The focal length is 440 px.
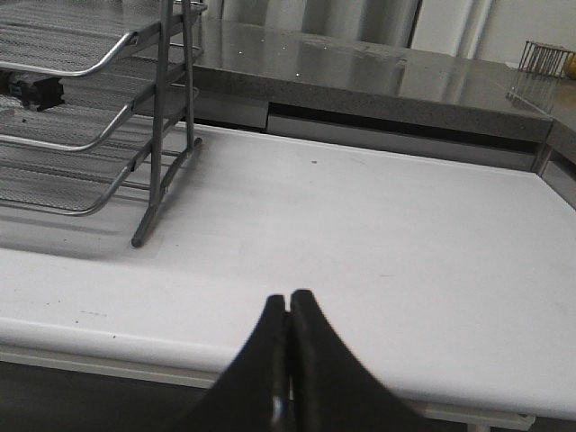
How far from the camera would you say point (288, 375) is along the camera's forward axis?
8.3 cm

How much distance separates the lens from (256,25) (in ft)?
3.97

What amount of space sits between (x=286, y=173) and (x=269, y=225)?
0.14m

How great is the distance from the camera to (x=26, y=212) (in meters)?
0.45

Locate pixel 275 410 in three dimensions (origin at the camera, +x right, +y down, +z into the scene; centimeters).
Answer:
(-0.1, 3.0, 6.5)

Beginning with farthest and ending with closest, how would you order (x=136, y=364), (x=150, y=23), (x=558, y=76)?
(x=558, y=76) > (x=150, y=23) > (x=136, y=364)

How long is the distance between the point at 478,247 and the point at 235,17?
97.9 centimetres

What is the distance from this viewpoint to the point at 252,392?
7.0 centimetres

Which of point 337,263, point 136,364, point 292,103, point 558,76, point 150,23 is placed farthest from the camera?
point 558,76

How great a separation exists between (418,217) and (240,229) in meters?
0.23

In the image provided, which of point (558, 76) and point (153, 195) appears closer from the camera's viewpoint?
point (153, 195)

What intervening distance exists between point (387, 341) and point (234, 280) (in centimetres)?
14.3

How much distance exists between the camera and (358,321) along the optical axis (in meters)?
0.38

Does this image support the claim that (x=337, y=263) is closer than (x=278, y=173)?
Yes

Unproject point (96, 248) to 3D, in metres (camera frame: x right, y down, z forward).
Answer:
(-0.175, 0.040, 0.414)

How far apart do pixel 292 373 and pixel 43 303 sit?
32.3 cm

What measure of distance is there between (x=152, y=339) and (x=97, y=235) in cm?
14.8

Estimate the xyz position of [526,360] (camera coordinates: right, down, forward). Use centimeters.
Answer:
(19.9, 12.8, 36.8)

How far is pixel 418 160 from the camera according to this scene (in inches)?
28.89

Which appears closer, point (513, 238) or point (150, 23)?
point (150, 23)

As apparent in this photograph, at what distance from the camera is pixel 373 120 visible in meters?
0.74

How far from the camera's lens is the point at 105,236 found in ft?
1.42

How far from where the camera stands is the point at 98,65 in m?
0.34
